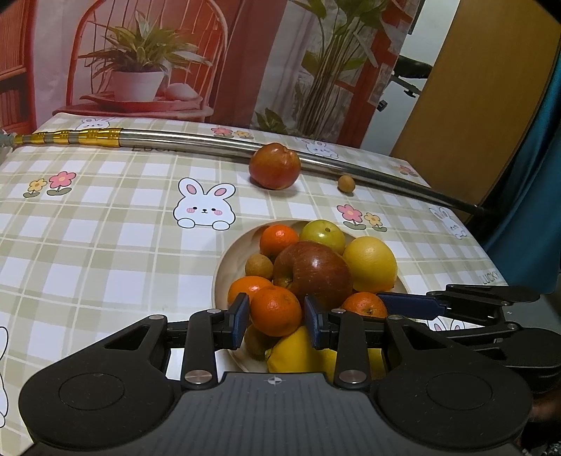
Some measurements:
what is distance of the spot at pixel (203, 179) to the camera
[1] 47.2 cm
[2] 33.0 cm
2
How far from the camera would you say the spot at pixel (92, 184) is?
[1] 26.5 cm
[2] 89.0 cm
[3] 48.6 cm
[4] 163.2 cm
1
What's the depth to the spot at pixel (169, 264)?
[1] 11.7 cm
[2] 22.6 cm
2
